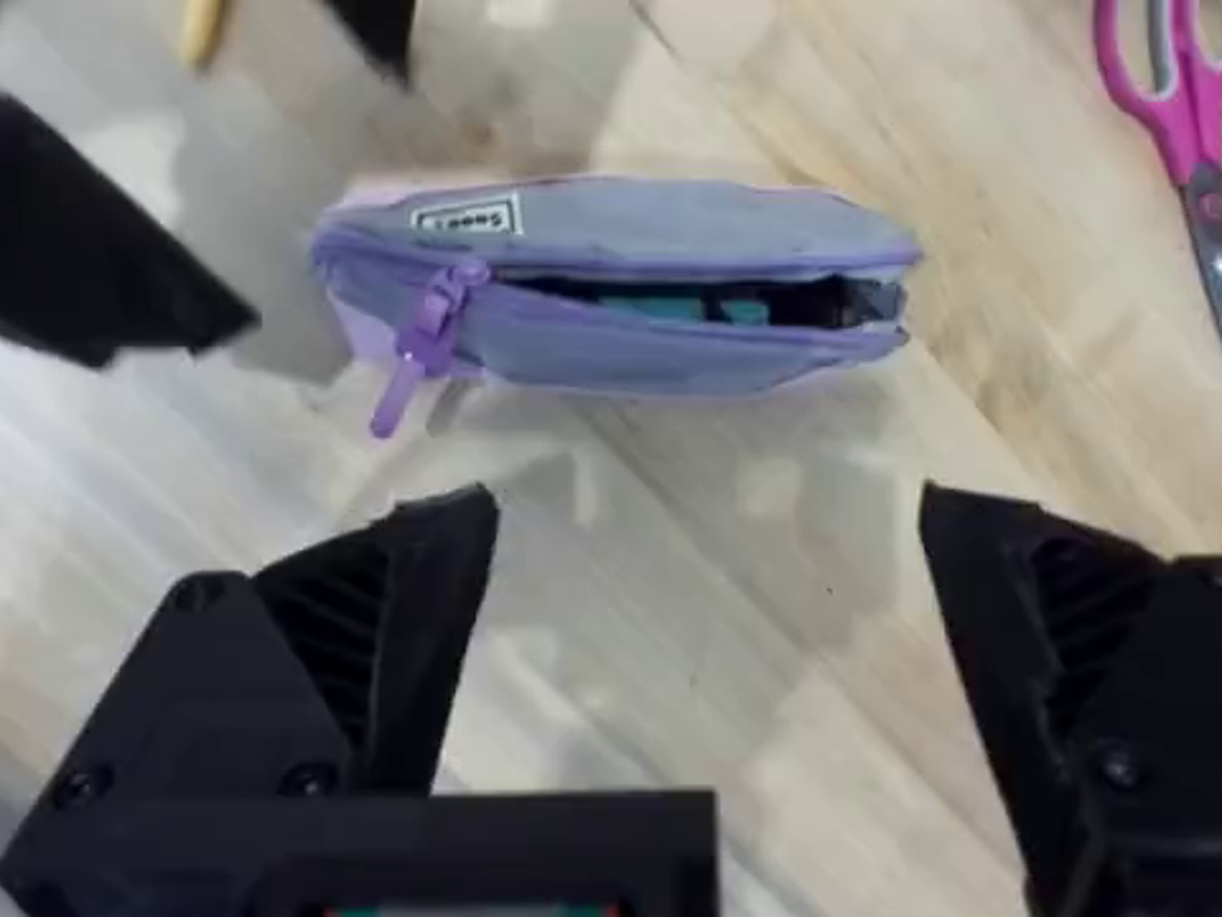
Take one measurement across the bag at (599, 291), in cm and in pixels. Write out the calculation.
Real size ≈ 22.2 cm
Endpoints: (342, 322), (921, 253)
Size in the image = √((921 - 342)² + (322 - 253)²) = 583 px
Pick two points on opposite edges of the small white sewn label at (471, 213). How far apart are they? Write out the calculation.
Real size ≈ 3.7 cm
Endpoints: (413, 213), (520, 213)
Size in the image = 520 - 413 = 107 px
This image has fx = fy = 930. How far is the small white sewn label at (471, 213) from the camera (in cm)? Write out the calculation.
Depth = focal length × real size / size in the image = 930 × 3.7 / 107 = 32.2 cm
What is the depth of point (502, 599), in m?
0.403
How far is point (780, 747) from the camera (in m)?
0.433
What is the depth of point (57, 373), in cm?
36.2
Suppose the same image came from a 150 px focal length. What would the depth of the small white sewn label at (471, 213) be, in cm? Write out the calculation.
Depth = focal length × real size / size in the image = 150 × 3.7 / 107 = 5.2 cm
